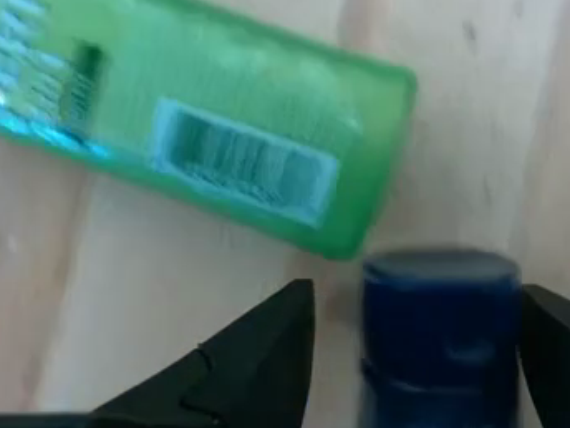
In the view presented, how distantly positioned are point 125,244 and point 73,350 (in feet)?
0.084

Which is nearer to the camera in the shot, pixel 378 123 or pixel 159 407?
pixel 159 407

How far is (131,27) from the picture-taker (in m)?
0.096

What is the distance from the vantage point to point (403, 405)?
9.2 centimetres

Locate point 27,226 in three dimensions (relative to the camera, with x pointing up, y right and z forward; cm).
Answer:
(-0.3, -5.5, 12.5)

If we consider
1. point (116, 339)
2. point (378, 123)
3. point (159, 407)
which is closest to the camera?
point (159, 407)

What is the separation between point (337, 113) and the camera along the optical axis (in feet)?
0.298

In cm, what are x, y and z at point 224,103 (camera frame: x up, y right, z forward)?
(1.9, -1.0, 9.4)

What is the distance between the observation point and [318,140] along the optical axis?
0.298ft

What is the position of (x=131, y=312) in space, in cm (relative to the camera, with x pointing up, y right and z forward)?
(-2.2, -3.3, 12.4)

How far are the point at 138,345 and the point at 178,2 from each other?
72mm

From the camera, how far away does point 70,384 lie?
0.125m

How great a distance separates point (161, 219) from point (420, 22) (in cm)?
7.3

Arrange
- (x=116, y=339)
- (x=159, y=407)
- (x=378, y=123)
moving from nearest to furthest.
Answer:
(x=159, y=407) < (x=378, y=123) < (x=116, y=339)

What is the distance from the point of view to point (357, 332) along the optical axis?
121 mm

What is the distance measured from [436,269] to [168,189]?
0.051 metres

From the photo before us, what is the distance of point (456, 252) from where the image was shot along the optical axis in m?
0.112

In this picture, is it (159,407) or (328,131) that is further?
(328,131)

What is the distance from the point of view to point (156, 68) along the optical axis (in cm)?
9.6

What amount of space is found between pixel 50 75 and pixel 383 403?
81 millimetres

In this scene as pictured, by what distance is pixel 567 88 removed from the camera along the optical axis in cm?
11.7

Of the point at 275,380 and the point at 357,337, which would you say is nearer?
the point at 275,380

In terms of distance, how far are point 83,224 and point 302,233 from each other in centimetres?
5.4
